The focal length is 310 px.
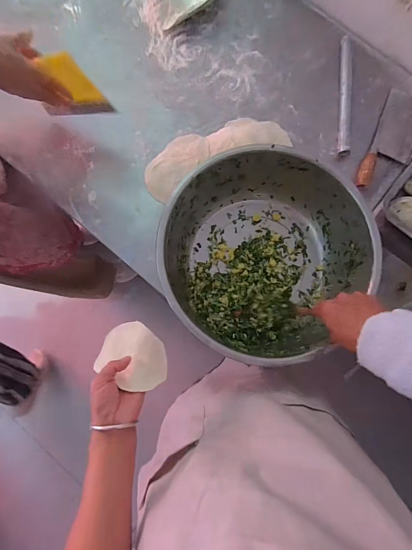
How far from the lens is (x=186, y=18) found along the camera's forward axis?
2.426ft

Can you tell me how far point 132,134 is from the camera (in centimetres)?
70.1

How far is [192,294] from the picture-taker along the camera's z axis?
635 millimetres

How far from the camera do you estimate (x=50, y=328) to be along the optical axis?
4.641ft

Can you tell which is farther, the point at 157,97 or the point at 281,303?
the point at 157,97

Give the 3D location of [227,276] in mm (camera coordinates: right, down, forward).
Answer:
(46, 2, 648)

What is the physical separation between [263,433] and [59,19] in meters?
0.97

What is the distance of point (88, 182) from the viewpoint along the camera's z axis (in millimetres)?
683

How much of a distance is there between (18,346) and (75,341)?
0.23 m

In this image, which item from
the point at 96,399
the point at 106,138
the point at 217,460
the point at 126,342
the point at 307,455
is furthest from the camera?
the point at 106,138

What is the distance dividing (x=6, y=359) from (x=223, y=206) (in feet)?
3.25

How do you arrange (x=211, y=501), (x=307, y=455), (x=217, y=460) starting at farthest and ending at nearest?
(x=217, y=460) → (x=307, y=455) → (x=211, y=501)

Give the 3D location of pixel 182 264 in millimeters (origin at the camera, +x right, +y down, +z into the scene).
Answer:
(-49, -22, 642)

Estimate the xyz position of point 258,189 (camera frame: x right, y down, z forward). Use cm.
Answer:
(11.5, -18.7, 67.2)

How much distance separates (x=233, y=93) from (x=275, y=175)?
24.8 centimetres

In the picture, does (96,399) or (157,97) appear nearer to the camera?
(96,399)

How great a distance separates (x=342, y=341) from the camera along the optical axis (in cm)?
41.4

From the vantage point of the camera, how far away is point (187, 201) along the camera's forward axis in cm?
59.1

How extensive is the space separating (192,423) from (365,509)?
1.237 ft

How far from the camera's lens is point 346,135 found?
695 mm

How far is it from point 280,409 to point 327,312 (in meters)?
0.16

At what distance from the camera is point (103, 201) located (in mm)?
681

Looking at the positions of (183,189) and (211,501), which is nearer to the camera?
(211,501)
